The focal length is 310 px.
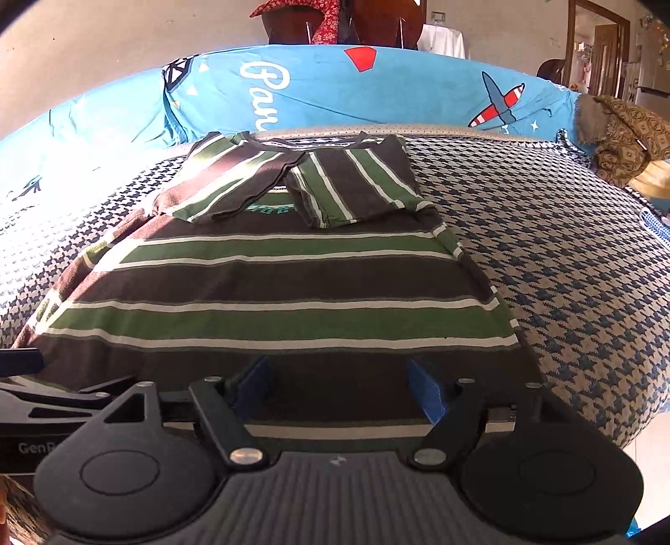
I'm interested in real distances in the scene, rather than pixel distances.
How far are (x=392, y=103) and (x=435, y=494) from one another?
58.6cm

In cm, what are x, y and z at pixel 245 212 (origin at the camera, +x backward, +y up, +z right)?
(-29.6, 7.8, -9.1)

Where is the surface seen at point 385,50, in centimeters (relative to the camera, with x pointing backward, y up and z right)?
(-44.8, 44.6, 8.9)

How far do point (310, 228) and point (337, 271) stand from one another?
6.7cm

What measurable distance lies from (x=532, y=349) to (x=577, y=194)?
35.9 centimetres

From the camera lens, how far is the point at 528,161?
17.10 inches

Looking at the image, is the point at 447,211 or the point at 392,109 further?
the point at 392,109

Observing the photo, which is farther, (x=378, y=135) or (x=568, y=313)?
(x=378, y=135)

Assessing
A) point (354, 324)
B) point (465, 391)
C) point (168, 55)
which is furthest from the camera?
point (168, 55)

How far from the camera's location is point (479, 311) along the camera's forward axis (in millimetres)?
190

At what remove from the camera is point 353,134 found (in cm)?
47.6

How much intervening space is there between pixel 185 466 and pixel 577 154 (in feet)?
2.887

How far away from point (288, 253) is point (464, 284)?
0.136 m

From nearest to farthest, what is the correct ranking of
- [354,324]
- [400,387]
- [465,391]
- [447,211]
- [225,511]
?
[225,511] → [465,391] → [400,387] → [354,324] → [447,211]

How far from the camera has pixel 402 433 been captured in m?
0.139

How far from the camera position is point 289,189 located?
320mm

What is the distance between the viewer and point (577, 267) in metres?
0.234

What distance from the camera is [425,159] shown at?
1.313ft

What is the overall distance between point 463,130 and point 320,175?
36.3 cm

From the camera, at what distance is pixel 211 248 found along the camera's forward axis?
0.823 feet

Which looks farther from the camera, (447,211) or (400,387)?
(447,211)

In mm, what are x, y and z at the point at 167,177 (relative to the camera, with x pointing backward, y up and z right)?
(-367, 157, -235)

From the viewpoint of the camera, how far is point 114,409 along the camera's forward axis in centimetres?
6.6
